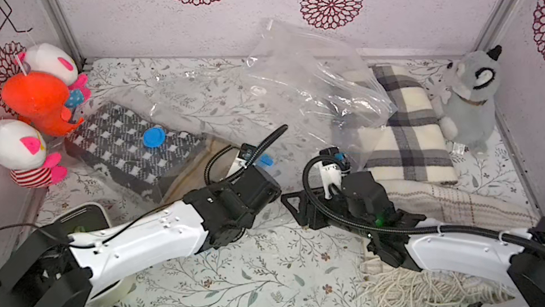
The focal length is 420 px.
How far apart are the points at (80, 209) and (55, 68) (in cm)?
32.5
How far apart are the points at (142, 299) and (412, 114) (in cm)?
74.7
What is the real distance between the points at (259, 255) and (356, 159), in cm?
29.7
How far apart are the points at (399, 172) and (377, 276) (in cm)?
24.9
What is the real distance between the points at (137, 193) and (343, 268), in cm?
46.7
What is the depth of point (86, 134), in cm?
98.4
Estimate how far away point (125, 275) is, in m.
0.505
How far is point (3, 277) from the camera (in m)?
0.451
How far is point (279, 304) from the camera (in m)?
0.816
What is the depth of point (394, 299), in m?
0.808
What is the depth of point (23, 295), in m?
0.447
